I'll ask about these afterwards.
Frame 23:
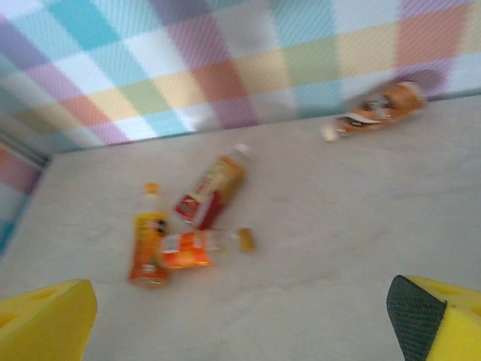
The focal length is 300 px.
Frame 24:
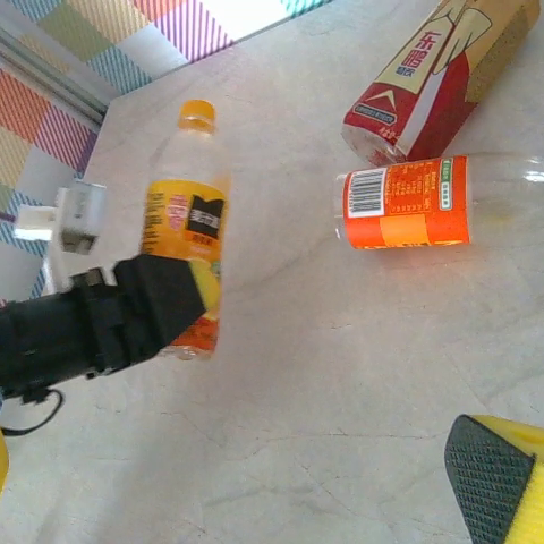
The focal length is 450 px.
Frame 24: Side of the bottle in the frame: left.
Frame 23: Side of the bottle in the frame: left.
